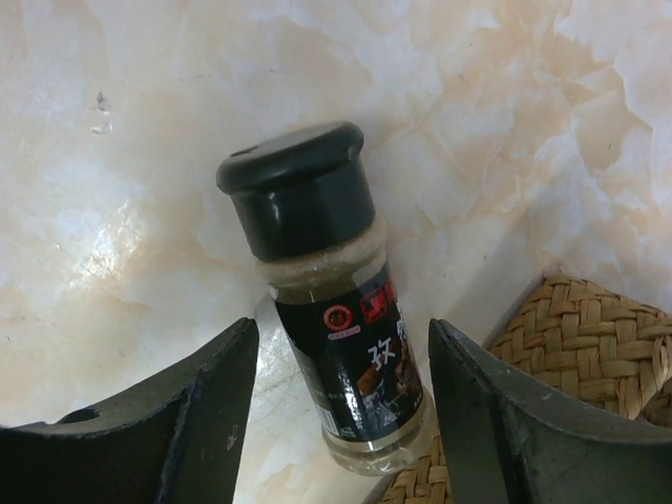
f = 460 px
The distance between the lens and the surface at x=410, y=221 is 160 mm.
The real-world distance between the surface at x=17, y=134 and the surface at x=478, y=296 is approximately 161 mm.
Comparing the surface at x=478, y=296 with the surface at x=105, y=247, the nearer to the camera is the surface at x=105, y=247.
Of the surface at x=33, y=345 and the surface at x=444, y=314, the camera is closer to the surface at x=33, y=345.
